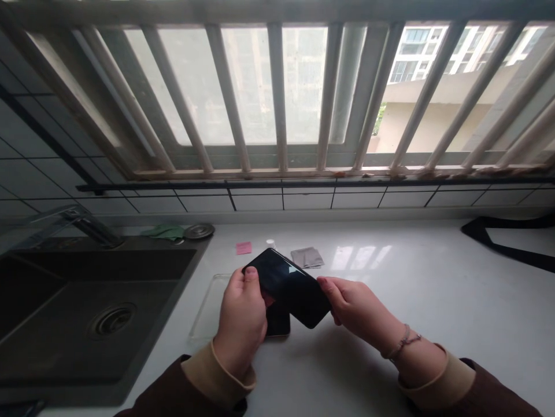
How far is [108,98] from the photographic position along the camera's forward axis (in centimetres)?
46.7

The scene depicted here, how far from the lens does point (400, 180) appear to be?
19.15 inches

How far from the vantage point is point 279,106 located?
15.21 inches

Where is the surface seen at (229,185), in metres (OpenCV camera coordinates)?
(-0.130, -0.085, 0.528)

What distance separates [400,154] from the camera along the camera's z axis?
44.8 centimetres

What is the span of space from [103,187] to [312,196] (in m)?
0.57

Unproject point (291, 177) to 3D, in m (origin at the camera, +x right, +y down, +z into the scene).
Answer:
(0.039, -0.112, 0.502)

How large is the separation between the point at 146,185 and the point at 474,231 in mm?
955

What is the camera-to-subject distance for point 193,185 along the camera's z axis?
535 millimetres

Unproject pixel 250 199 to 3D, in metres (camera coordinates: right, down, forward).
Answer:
(-0.080, -0.036, 0.569)

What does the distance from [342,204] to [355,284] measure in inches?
13.37

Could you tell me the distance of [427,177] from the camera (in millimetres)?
477

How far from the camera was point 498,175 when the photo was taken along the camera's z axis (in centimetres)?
45.8

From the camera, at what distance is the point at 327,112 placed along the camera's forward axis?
0.39 metres

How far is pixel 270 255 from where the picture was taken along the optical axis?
0.35m
